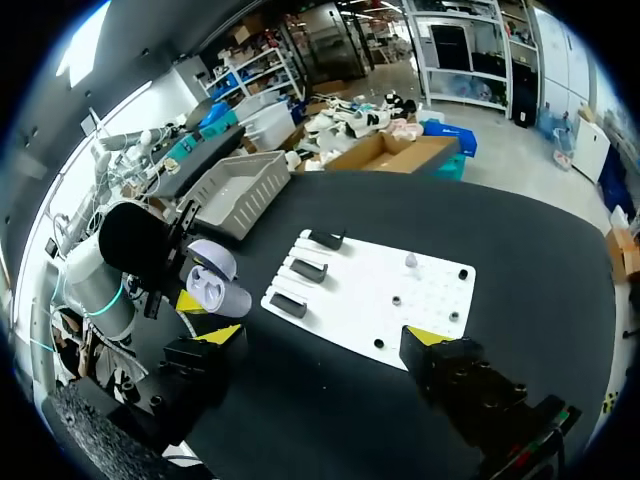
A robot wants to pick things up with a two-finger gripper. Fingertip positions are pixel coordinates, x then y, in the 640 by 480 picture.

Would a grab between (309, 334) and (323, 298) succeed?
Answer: No

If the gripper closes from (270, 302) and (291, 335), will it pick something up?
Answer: No

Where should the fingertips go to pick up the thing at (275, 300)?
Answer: [[286, 321], [299, 295]]

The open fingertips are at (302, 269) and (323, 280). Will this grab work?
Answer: No

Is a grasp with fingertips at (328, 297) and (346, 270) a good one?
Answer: No

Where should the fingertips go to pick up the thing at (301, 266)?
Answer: [[306, 287], [318, 264]]

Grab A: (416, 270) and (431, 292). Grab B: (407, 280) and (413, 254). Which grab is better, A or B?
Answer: B

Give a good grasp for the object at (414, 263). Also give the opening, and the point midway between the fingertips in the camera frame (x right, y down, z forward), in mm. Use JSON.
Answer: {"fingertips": [[398, 267], [424, 267]], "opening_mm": 36, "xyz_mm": [118, 22, 270]}

